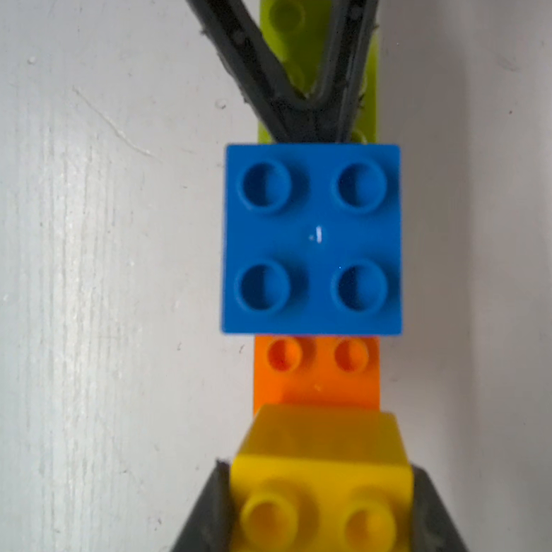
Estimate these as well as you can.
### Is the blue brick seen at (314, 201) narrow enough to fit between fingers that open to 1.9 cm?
no

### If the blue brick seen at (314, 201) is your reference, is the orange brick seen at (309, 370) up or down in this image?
down

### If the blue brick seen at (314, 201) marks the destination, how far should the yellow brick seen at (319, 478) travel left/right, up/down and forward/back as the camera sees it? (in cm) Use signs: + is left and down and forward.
0.1, -4.4, 0.2

